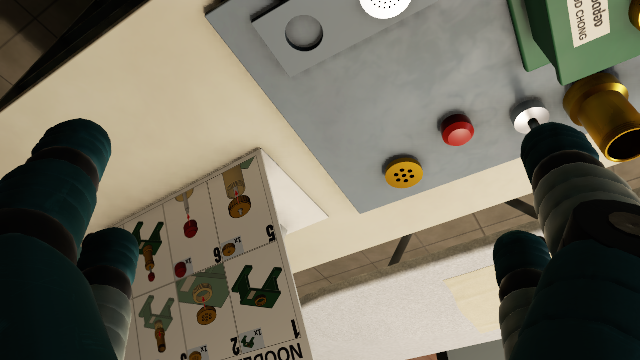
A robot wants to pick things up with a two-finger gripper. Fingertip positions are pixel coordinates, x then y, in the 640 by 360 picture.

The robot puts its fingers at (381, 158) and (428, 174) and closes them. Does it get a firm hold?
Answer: Yes

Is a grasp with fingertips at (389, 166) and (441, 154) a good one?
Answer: No

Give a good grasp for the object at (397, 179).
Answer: [[377, 174], [428, 164]]

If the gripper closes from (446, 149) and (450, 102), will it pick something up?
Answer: Yes

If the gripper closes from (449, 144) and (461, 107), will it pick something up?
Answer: Yes

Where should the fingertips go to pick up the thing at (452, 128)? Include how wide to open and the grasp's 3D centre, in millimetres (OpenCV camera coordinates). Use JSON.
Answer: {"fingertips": [[432, 134], [478, 117]], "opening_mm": 63, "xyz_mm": [185, -73, 570]}

